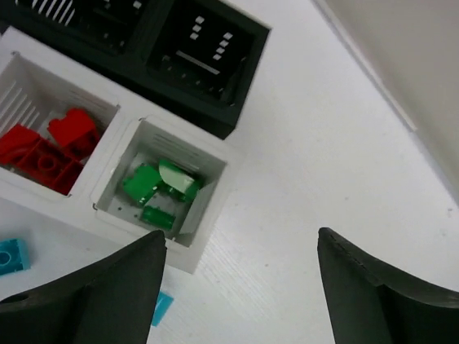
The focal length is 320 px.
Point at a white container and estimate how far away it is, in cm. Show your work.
Pixel: (36, 82)
Opposite edges: (66, 222), (124, 88)
Apparent span = √((124 − 66)² + (222 − 88)²) = 146 px
Real span ≈ 10.6 cm
Distance = focal length × real span / apparent span = 320 × 10.6 / 146 = 23.2 cm
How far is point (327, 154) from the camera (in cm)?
46.1
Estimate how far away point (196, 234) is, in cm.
24.7
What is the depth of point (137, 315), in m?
0.114
